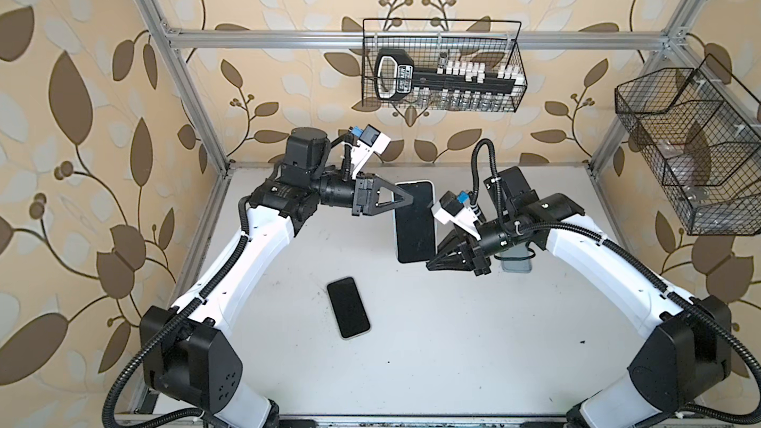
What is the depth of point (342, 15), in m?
0.91
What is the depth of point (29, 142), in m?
0.59
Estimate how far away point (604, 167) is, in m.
1.23
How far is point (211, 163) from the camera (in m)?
1.23
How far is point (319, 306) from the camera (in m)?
0.94
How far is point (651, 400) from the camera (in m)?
0.48
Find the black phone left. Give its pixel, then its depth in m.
(349, 310), 0.920 m
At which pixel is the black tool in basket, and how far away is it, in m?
(397, 75), 0.847 m
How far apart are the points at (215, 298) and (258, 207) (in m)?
0.14
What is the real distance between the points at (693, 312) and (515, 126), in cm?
80.6
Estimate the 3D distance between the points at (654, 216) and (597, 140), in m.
0.29
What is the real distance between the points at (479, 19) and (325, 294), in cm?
74.3
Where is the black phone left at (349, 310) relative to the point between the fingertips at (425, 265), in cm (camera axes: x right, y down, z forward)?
-15.8, 13.7, 20.2
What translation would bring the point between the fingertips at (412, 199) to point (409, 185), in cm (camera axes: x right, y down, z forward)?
-0.5, -2.4, 0.1
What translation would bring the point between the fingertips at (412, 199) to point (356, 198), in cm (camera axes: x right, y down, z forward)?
-9.3, -0.1, -4.8
